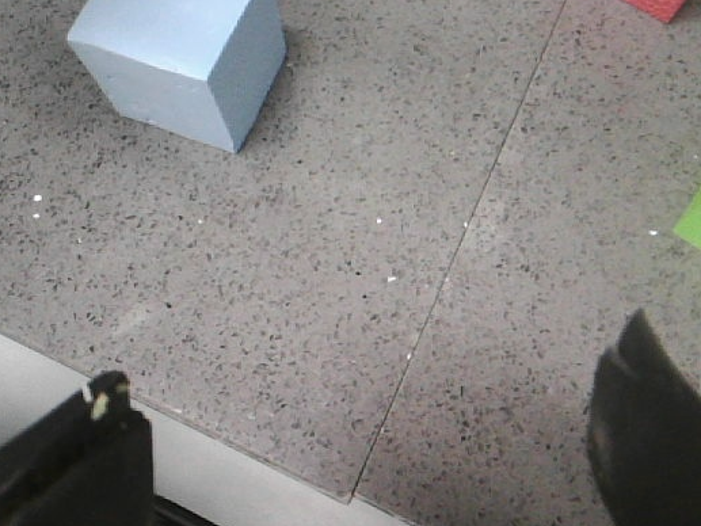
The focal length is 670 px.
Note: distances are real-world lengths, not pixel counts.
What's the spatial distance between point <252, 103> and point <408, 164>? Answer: roughly 76 mm
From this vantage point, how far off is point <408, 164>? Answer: roughly 301 mm
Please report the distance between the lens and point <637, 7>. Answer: roughly 321 mm
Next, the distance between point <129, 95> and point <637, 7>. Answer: roughly 243 mm
